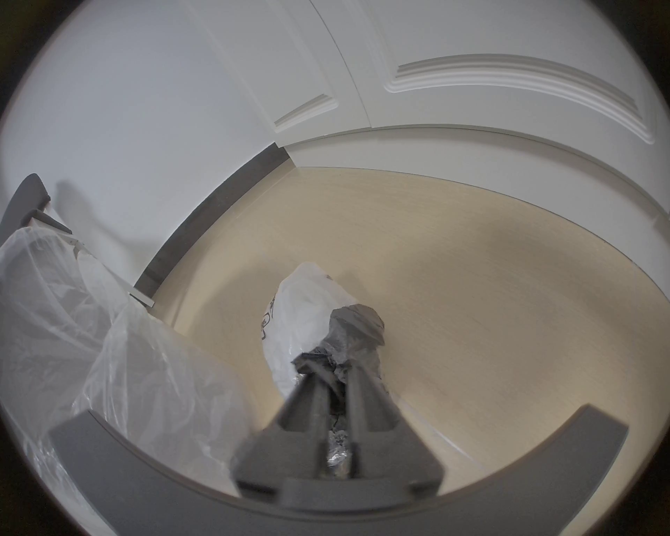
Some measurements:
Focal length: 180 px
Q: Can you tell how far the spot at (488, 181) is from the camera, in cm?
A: 17.7 cm.
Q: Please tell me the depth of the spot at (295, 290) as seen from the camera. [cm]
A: 12.3 cm.
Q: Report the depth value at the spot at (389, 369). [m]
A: 0.132 m.
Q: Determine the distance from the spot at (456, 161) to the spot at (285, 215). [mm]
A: 323 mm.
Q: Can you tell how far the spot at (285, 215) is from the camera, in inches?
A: 14.6 in.
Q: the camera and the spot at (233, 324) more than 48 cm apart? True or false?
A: False.
